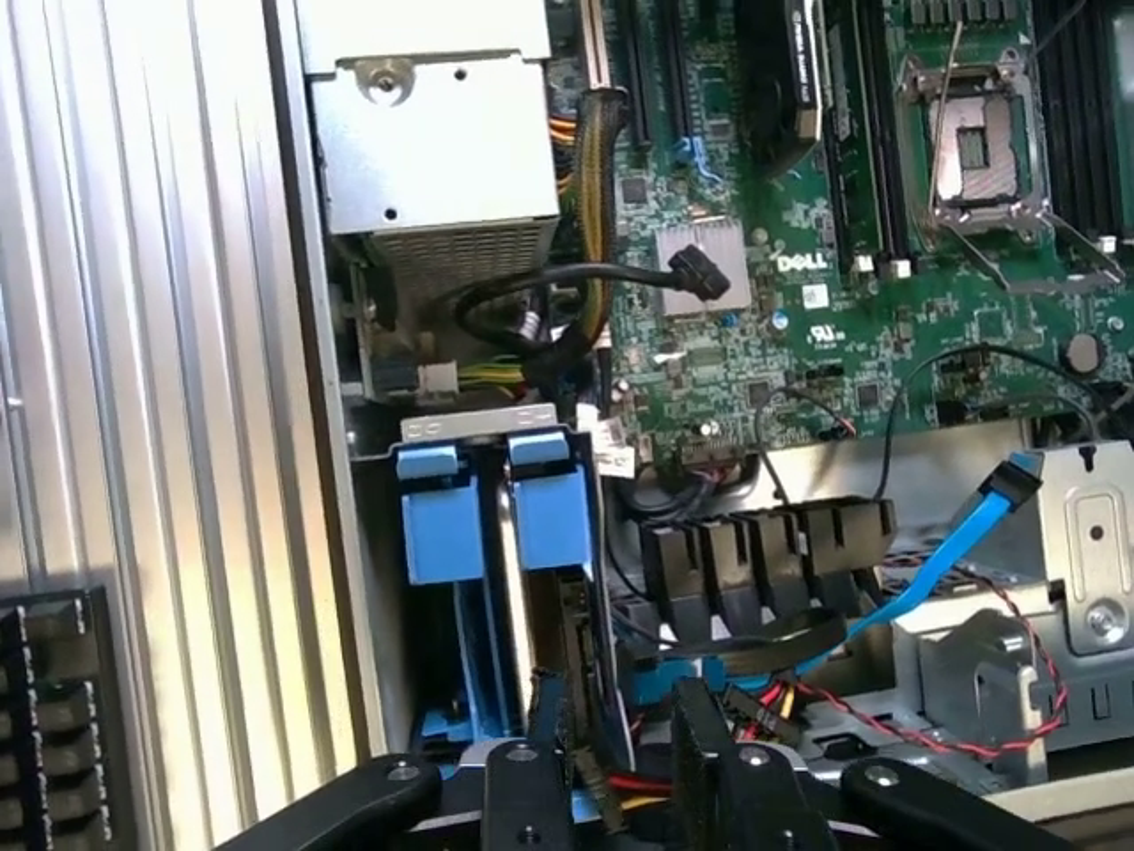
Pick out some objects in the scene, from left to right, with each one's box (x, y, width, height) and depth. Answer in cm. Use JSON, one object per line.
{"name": "black plastic vent", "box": [0, 590, 138, 261], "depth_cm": 30.6}
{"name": "black power cable", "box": [454, 245, 276, 110], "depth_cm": 27.2}
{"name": "green motherboard", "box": [608, 0, 526, 463], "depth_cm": 36.2}
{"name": "red wire", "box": [610, 773, 62, 23], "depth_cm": 19.3}
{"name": "black power cable", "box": [613, 465, 103, 58], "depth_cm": 33.8}
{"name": "black RAM slot", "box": [617, 0, 35, 149], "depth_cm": 33.5}
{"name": "black RAM slot", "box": [657, 0, 36, 142], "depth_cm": 33.9}
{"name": "red wire", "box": [797, 571, 271, 188], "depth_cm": 21.3}
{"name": "black RAM slot", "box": [824, 108, 28, 163], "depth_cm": 35.2}
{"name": "black RAM slot", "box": [856, 0, 55, 261], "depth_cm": 35.4}
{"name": "black RAM slot", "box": [1033, 0, 94, 238], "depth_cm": 36.9}

